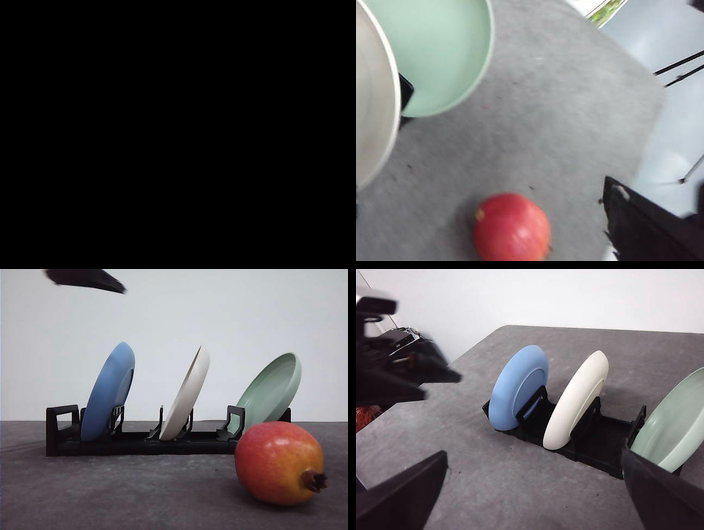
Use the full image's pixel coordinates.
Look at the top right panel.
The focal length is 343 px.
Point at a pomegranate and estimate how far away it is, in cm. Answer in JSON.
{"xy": [512, 233], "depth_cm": 34.7}
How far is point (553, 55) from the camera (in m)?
0.698
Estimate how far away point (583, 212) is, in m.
0.491
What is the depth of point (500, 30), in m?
0.672
